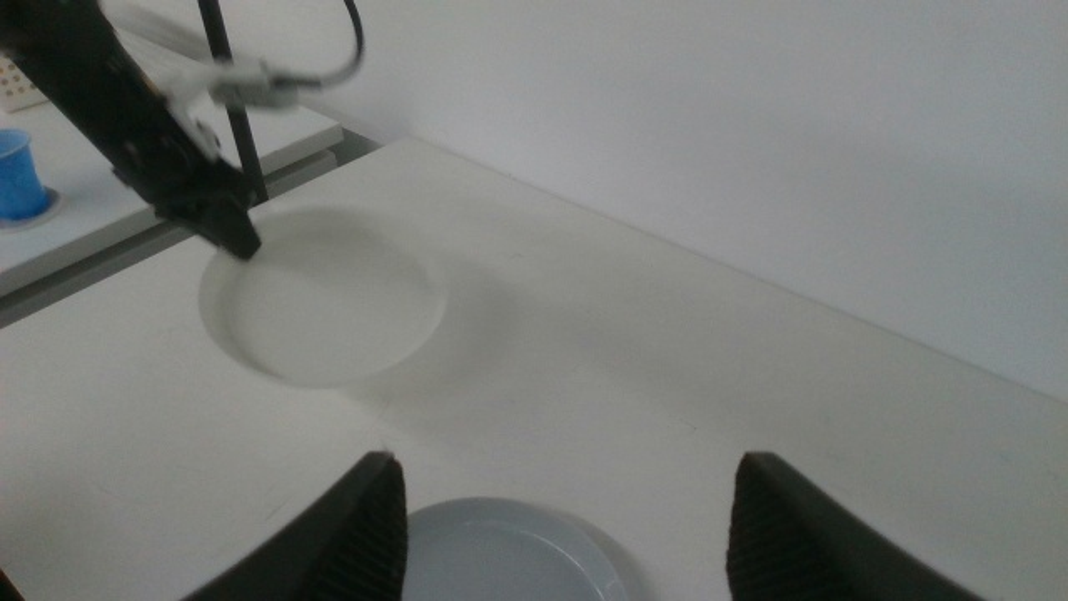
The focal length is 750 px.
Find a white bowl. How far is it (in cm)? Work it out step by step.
Pixel: (326, 309)
Endpoints: (245, 364), (392, 239)
Size in pixels = √((392 - 245)² + (364 - 239)²) = 193 px
Physical size ≈ 17.1 cm
Depth = focal length × physical size / size in pixels = 750 × 17.1 / 193 = 66.5 cm
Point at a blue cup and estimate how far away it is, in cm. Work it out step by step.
Pixel: (17, 176)
Endpoints: (26, 134), (26, 221)
Size in pixels = 221 - 134 = 87 px
Physical size ≈ 9.2 cm
Depth = focal length × physical size / size in pixels = 750 × 9.2 / 87 = 79.3 cm
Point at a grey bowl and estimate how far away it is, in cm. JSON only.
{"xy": [499, 553], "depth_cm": 49.5}
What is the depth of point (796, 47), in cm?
59.7
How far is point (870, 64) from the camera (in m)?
0.57
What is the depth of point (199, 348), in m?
0.66
